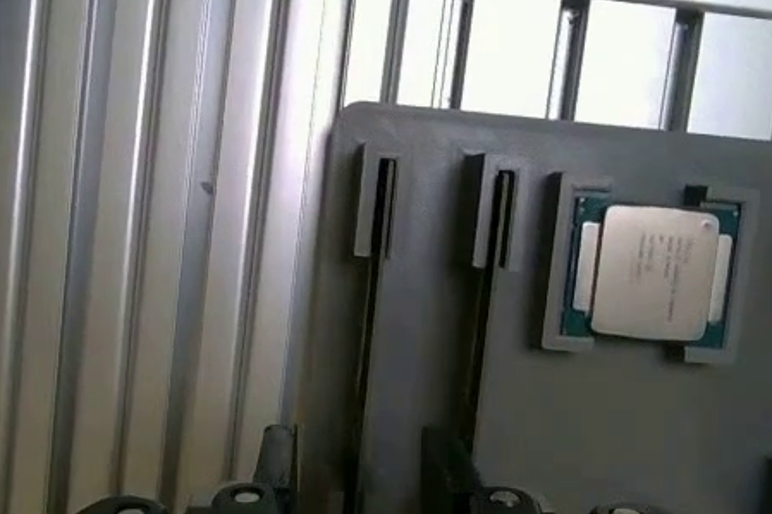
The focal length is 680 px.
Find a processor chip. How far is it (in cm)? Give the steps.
Location: (659, 251)
Edges: (651, 339), (664, 208)
Span in pixels = sqrt((664 - 651)^2 + (339 - 208)^2) = 132 px
Actual span: about 4.2 cm
Depth = focal length * actual span / span in pixels = 680 * 4.2 / 132 = 21.6 cm
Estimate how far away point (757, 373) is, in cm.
23.1
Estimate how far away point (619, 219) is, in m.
0.214
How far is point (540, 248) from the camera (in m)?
0.227
